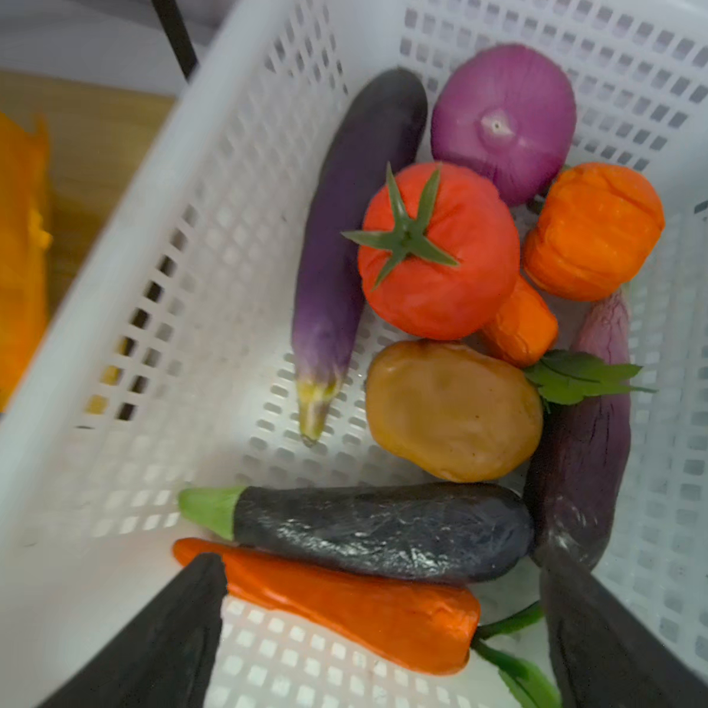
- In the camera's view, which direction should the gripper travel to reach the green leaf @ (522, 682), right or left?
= right
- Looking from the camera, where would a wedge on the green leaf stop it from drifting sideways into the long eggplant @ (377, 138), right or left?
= left
